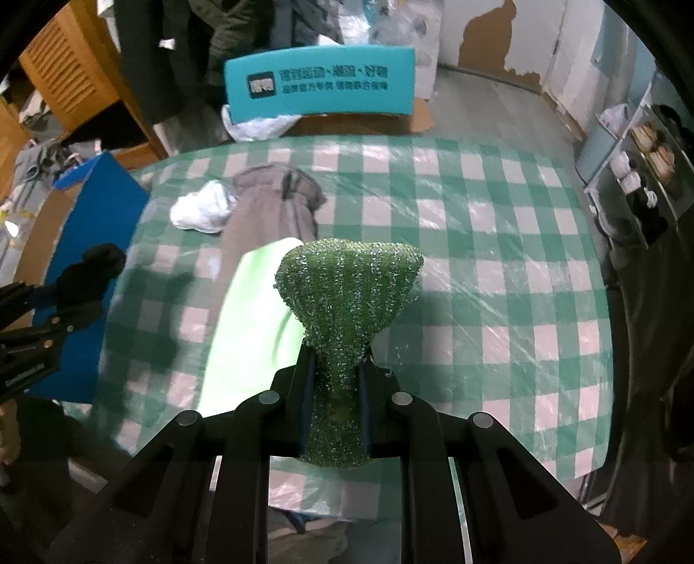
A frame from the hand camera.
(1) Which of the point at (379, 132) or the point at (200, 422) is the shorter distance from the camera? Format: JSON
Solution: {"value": "point at (200, 422)"}
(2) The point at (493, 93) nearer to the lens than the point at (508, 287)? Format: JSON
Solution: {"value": false}
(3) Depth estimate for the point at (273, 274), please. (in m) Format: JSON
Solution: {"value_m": 0.210}
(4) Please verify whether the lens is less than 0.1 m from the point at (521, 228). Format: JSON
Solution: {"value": false}
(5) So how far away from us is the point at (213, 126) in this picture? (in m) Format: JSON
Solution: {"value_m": 0.693}
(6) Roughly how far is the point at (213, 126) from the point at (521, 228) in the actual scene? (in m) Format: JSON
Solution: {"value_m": 0.870}
